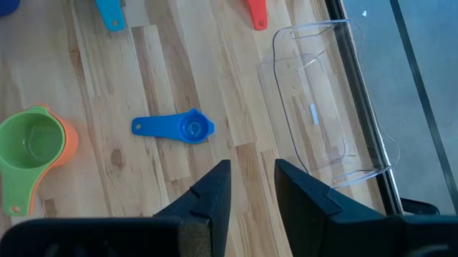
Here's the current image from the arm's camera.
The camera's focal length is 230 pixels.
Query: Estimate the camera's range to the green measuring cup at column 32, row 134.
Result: ~343 mm
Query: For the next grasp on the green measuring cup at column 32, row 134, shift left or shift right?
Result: left
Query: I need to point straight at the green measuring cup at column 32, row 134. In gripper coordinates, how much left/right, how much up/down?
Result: left by 312 mm / down by 73 mm
